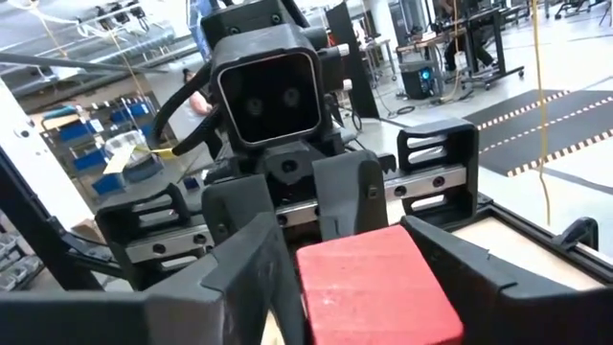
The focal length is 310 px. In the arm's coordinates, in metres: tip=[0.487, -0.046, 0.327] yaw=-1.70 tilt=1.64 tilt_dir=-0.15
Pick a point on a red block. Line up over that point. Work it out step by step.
Red block: at (375, 298)
Where the gripper would land: (346, 241)
Error right in the image ≈ 0.004 m
Error up in the image ≈ -0.039 m
Image right, in the arm's axes = (cos(yaw), sin(yaw)) = (cos(-1.70), sin(-1.70)) = (-0.129, -0.992)
Image up, in the arm's axes = (-sin(yaw), cos(yaw)) = (0.992, -0.129)
Move = error right × image right + error up × image up = 0.004 × (-0.129, -0.992) + (-0.039) × (0.992, -0.129) = (-0.039, 0.001) m
New position = tip + move = (0.487, -0.046) + (-0.039, 0.001) = (0.448, -0.045) m
Distance to move = √((-0.039)² + 0.001²) = 0.039 m
Lined up to begin with (within 0.02 m)? 0.039 ≥ 0.02, so no
